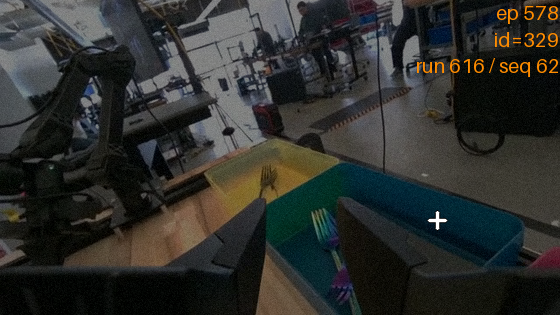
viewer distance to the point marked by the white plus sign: 334 mm
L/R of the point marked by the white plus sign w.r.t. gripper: right
